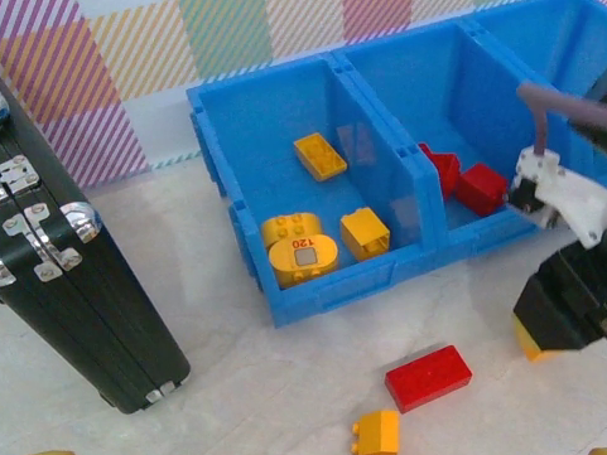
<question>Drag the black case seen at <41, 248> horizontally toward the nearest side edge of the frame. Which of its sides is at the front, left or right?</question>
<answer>Left</answer>
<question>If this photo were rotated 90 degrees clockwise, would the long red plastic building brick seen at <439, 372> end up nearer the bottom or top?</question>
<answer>Bottom</answer>
